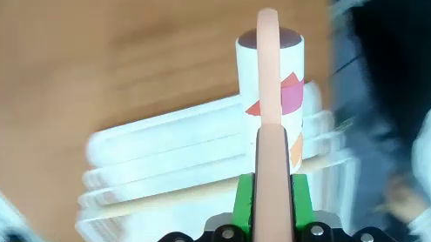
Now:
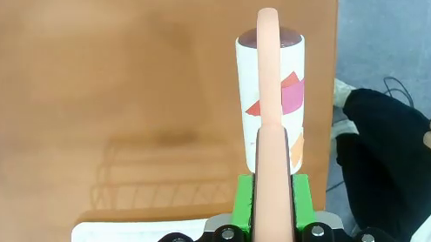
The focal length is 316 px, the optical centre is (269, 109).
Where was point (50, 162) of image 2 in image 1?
[58, 80]
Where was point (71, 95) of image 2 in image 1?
[65, 10]
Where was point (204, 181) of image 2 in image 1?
[210, 65]
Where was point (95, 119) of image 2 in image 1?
[92, 27]
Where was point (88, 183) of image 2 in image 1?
[98, 90]
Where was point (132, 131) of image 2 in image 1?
[131, 30]
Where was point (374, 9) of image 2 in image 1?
out of view
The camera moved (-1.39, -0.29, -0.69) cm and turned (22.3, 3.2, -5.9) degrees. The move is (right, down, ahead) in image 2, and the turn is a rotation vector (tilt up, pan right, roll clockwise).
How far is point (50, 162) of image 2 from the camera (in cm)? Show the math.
Same point in image 1: (58, 80)
Lens distortion: too large to triangulate
Depth ≈ 30.7 cm
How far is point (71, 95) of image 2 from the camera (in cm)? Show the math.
Same point in image 1: (65, 10)
Lens distortion: too large to triangulate
Depth ≈ 29.3 cm
